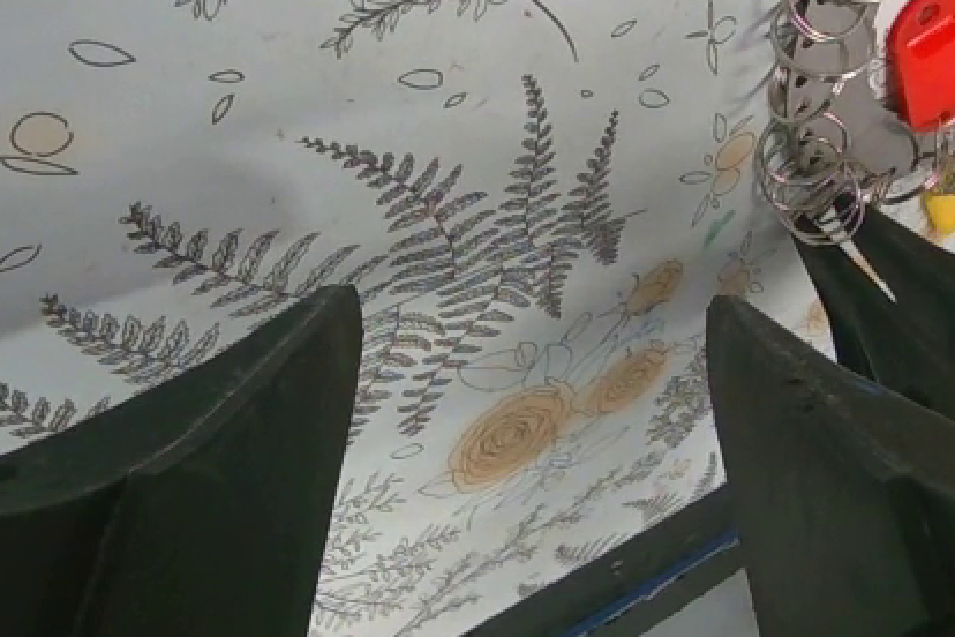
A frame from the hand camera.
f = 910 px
Question: Is the gripper to the left of the red key at (x=933, y=58) in the image?
a) Yes b) No
Answer: a

Question: Find the distance between the red key at (x=933, y=58) and the camera.
a) 24.0 cm b) 15.1 cm
Answer: a

